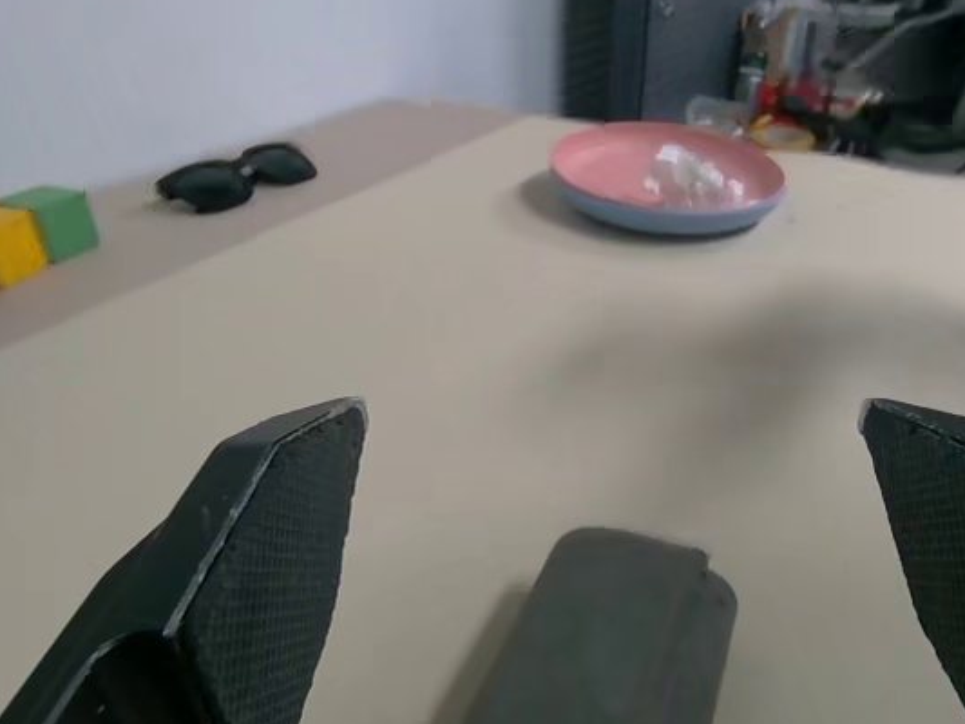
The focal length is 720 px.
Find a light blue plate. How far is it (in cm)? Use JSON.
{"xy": [667, 223], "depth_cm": 51.6}
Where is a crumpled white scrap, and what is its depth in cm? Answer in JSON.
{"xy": [692, 167], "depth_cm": 63.3}
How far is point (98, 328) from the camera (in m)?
0.403
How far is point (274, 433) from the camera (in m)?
0.080
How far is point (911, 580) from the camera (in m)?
0.089
